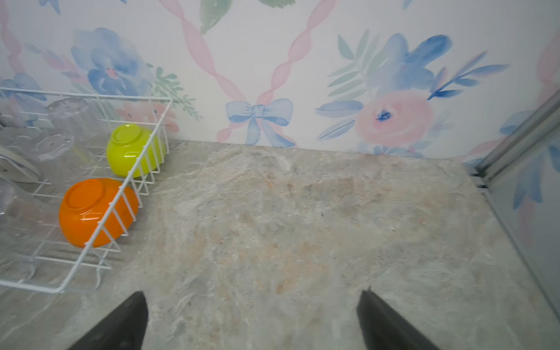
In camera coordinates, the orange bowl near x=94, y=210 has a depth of 290mm.
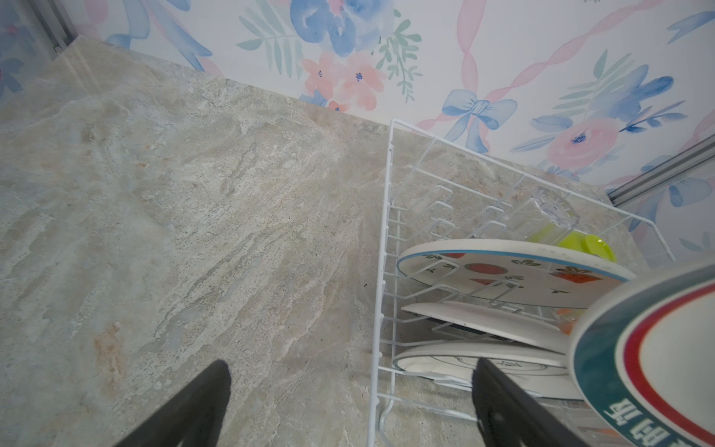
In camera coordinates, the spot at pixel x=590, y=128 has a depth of 517mm.
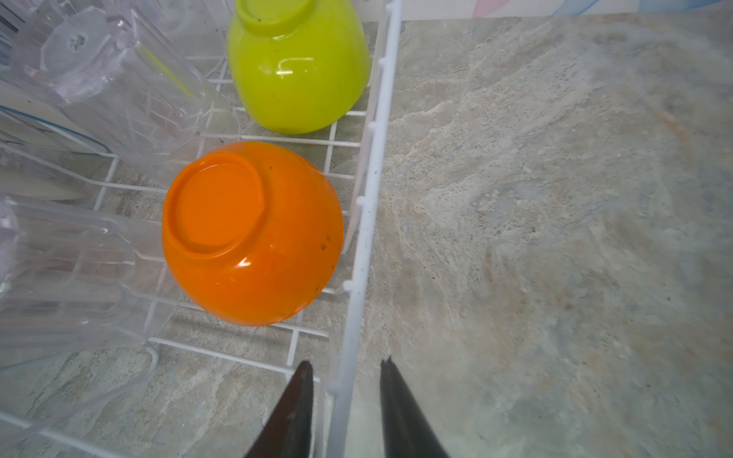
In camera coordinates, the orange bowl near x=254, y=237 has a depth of 128mm.
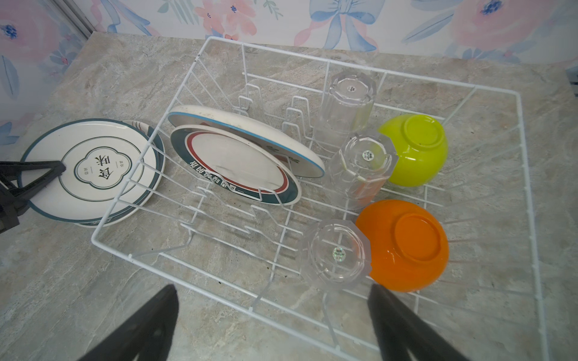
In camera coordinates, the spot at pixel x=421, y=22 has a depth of 403mm.
